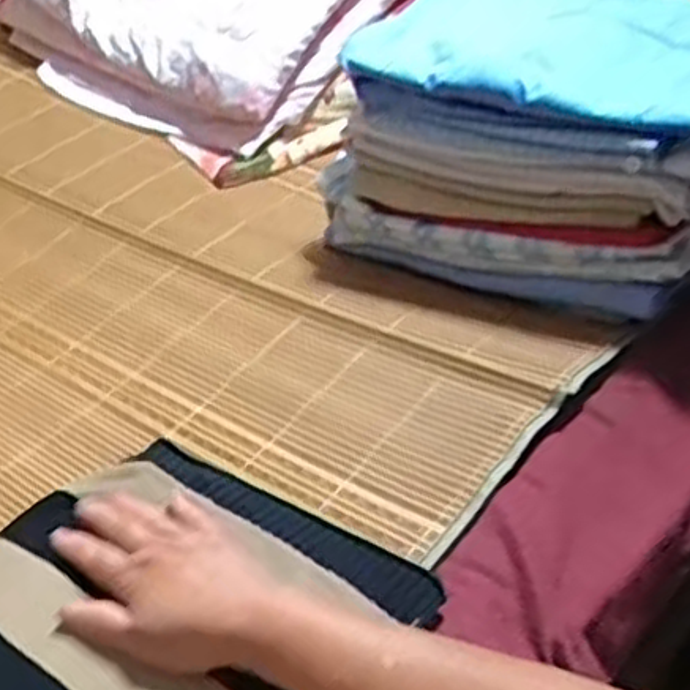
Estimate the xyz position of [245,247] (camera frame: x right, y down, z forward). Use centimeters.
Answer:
(-9.1, -8.7, 90.6)

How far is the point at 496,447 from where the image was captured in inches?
26.81

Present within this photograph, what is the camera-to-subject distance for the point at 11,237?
36.91 inches

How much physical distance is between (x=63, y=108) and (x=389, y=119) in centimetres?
48.3

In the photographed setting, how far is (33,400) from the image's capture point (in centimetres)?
76.1

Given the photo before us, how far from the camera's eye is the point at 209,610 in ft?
1.739

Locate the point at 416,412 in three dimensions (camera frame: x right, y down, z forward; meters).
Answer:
(0.049, 0.049, 0.719)

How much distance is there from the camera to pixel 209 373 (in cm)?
78.9

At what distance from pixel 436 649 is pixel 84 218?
61.0 cm

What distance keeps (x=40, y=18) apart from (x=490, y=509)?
86.0 centimetres

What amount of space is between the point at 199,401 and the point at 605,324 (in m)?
0.306

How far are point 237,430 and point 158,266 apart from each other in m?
0.225

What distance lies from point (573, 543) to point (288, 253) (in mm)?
385

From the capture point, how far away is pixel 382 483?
26.60 inches

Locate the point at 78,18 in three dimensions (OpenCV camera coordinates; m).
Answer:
(-0.304, -0.367, 1.146)

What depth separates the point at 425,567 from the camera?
615 mm

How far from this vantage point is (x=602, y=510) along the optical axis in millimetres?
661

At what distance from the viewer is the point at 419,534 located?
25.10 inches
